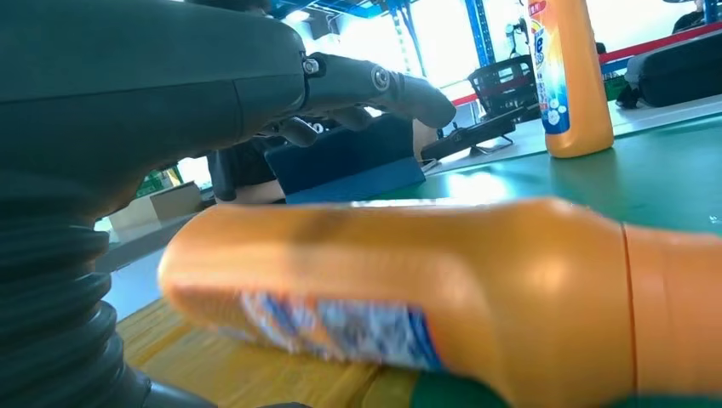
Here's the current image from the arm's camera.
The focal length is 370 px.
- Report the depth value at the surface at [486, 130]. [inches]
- 30.3 in
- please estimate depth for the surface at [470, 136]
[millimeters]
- 779 mm
